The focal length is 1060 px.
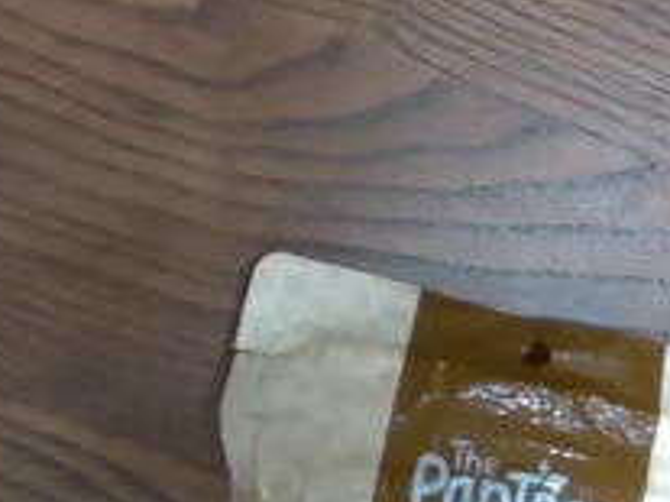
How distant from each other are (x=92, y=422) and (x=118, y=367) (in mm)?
17

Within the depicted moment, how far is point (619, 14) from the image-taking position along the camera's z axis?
0.962 ft

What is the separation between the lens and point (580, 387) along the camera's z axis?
0.270 meters

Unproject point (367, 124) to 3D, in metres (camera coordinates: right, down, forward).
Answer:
(0.010, -0.034, 0.293)

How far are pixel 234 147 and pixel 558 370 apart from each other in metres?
0.106

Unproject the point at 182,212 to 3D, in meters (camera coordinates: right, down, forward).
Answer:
(-0.040, -0.010, 0.293)

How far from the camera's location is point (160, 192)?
0.963 feet

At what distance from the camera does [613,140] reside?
29.3 cm

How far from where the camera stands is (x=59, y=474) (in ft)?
0.959

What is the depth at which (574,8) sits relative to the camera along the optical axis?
29.3cm

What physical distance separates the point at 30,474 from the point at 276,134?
11.3 cm

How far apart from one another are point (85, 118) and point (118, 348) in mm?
62

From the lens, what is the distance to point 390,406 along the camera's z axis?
267mm

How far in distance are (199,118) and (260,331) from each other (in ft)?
0.196

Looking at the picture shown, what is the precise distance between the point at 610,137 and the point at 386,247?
0.070 metres

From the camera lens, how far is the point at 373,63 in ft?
0.964

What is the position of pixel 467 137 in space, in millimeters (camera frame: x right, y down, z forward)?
(38, -31, 293)

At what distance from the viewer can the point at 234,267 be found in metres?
0.293
